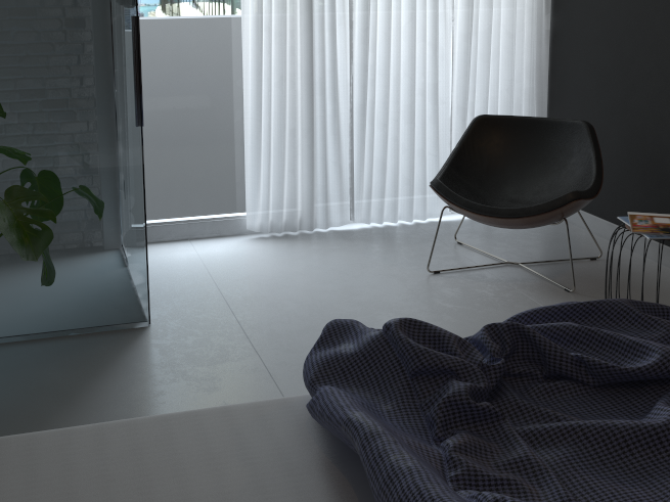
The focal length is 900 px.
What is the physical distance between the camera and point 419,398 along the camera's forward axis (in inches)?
75.1

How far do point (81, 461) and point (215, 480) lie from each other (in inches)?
11.5

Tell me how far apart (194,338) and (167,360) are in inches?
8.6

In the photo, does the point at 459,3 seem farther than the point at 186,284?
Yes

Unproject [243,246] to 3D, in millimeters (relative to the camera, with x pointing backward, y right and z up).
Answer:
(-4835, -486, 23)

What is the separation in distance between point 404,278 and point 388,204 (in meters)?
0.97

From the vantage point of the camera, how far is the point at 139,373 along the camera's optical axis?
333 centimetres

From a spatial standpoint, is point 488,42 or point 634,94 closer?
point 634,94

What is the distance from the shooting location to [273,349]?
140 inches

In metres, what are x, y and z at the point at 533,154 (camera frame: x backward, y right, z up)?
(-4.67, 1.02, 0.50)

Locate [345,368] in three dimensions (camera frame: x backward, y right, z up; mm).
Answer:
(-2025, 21, -254)

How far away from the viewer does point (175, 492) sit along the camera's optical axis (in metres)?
1.79

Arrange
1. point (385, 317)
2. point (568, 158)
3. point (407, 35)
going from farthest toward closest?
point (407, 35), point (568, 158), point (385, 317)

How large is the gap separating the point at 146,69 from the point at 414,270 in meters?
1.75

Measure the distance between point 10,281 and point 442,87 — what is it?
268 centimetres

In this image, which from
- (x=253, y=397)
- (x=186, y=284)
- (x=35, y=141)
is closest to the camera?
(x=253, y=397)

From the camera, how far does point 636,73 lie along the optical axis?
4545 millimetres

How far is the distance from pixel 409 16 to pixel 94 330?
246cm

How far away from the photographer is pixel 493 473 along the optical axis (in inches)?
66.1

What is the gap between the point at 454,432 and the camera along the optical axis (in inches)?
70.9

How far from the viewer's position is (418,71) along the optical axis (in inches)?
199

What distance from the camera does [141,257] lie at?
3677 mm

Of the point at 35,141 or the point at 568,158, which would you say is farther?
the point at 568,158
